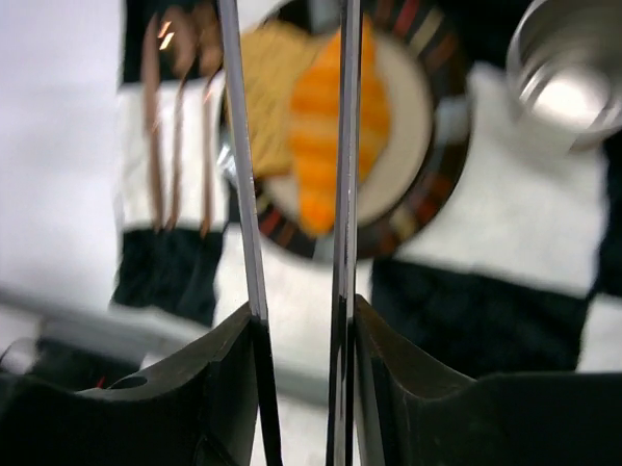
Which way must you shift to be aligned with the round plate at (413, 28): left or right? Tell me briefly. I'd say right.
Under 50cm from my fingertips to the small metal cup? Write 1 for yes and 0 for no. 1
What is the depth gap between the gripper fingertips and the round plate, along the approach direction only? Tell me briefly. 22.9cm in the pointing direction.
